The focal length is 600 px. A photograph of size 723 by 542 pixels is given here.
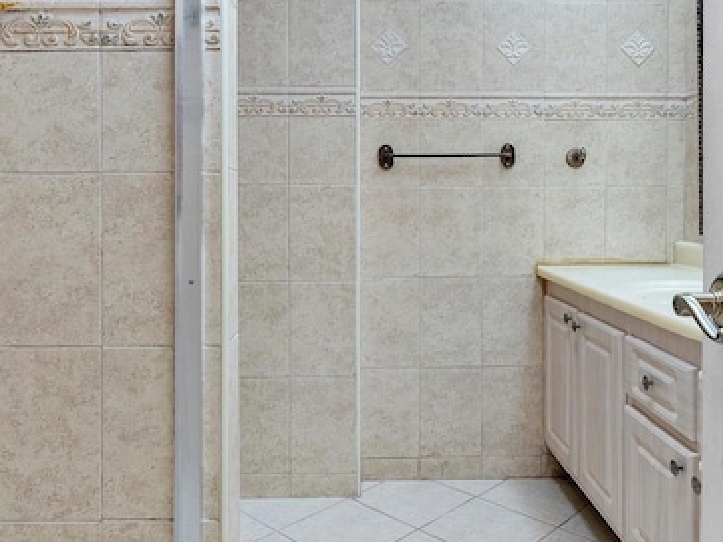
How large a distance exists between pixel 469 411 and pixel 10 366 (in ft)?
5.77

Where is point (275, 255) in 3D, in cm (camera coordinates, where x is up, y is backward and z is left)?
(7, -224, 32)

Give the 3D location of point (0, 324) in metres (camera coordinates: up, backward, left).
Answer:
(-0.09, -1.04, 0.61)

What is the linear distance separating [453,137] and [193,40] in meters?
1.48

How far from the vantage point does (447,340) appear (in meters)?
2.39

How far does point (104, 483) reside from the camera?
42.4 inches

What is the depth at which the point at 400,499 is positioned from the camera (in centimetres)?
233

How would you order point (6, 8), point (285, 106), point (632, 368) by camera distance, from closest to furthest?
point (6, 8)
point (632, 368)
point (285, 106)

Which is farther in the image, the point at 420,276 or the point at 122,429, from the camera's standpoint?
the point at 420,276

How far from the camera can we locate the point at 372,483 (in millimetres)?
2446

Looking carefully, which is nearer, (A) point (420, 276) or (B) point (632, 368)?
(B) point (632, 368)

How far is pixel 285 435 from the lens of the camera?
233 centimetres

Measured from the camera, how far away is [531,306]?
238 centimetres

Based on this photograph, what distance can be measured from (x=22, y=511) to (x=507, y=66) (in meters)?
2.04

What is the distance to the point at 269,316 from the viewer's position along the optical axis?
7.45ft

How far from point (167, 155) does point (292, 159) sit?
47.9 inches

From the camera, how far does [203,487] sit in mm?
1076

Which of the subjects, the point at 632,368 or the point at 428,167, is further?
the point at 428,167

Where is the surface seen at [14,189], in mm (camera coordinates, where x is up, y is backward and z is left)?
(142, -1014, 588)

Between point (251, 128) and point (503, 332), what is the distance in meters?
1.25

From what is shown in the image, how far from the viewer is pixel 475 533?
6.89ft

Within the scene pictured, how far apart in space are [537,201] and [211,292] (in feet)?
5.35

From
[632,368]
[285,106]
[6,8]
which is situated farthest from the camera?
[285,106]
